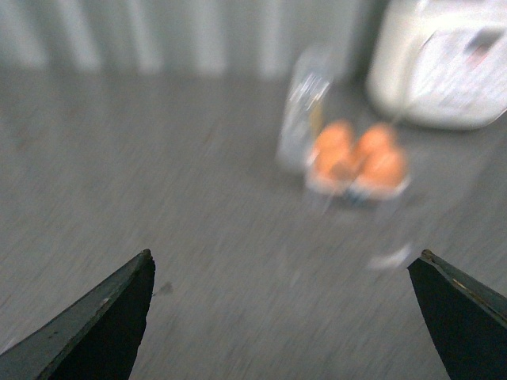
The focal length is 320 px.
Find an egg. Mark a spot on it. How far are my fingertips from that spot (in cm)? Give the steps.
Where the fingertips would meet: at (280, 261), depth ≈ 10.2 cm
Egg: at (384, 169), depth ≈ 29.4 cm
Ahead = object depth - fingertip depth = 29.4 - 10.2 = 19.2 cm
Right of the fingertips ≈ 11.4 cm
Down from the fingertips ≈ -4.5 cm
Distance = √(ahead² + right² + down²) = √(19.2² + 11.4² + (-4.5)²) = 22.8 cm
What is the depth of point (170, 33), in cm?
69.8
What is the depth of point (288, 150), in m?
0.32
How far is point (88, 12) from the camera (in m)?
0.68
